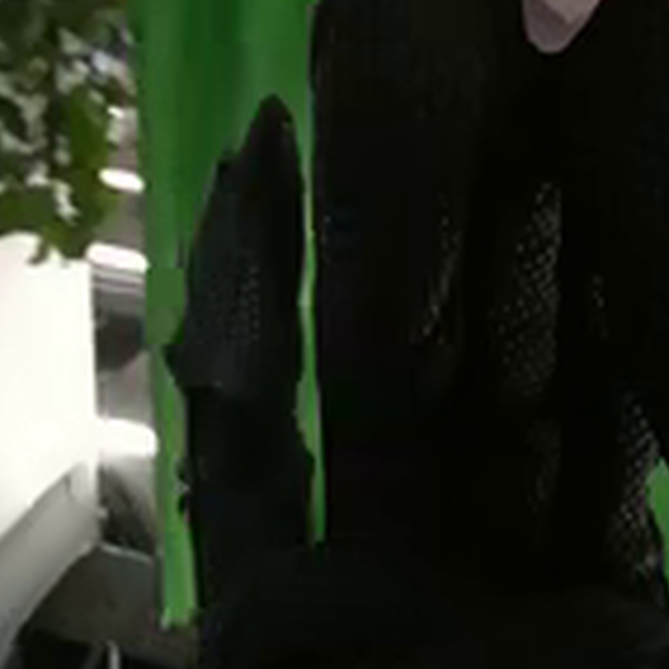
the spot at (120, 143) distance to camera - 252.8 centimeters.
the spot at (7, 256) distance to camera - 282.7 centimeters.
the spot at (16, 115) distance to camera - 250.4 centimeters.
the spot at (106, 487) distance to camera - 335.9 centimeters.
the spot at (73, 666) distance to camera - 294.6 centimeters.
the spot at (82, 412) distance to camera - 339.0 centimeters.
